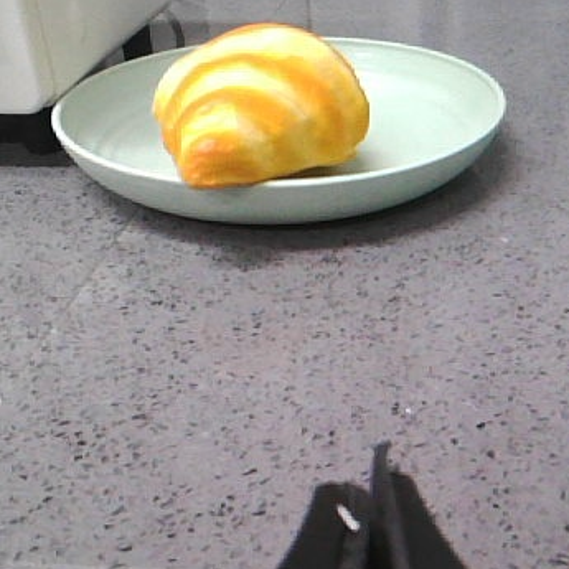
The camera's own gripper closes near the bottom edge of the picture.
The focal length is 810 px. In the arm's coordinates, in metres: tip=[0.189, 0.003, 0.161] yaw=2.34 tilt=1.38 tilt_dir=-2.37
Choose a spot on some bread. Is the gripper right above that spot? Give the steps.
Bread: pixel (259, 104)
Going straight down, the gripper lands: below the picture
Gap right in the picture ≈ -0.034 m
Gap up in the picture ≈ 0.192 m
Picture right, in the arm's axes = (cos(yaw), sin(yaw)) = (cos(2.34), sin(2.34)) = (-0.696, 0.718)
Picture up, in the arm's axes = (-sin(yaw), cos(yaw)) = (-0.718, -0.696)
Move = gap right × picture right + gap up × picture up = -0.034 × (-0.696, 0.718) + 0.192 × (-0.718, -0.696) = (-0.114, -0.158) m
New position = tip + move = (0.189, 0.003) + (-0.114, -0.158) = (0.075, -0.155) m
Distance to move = √((-0.114)² + (-0.158)²) = 0.195 m
Lined up (within 0.02 m)? 0.195 ≥ 0.02, so no
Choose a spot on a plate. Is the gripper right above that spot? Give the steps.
Plate: pixel (439, 108)
Going straight down, the gripper lands: below the picture
Gap right in the picture ≈ 0.038 m
Gap up in the picture ≈ 0.311 m
Picture right, in the arm's axes = (cos(yaw), sin(yaw)) = (cos(2.34), sin(2.34)) = (-0.696, 0.718)
Picture up, in the arm's axes = (-sin(yaw), cos(yaw)) = (-0.718, -0.696)
Move = gap right × picture right + gap up × picture up = 0.038 × (-0.696, 0.718) + 0.311 × (-0.718, -0.696) = (-0.250, -0.189) m
New position = tip + move = (0.189, 0.003) + (-0.250, -0.189) = (-0.061, -0.186) m
Distance to move = √((-0.250)² + (-0.189)²) = 0.313 m
Lined up (within 0.02 m)? 0.313 ≥ 0.02, so no
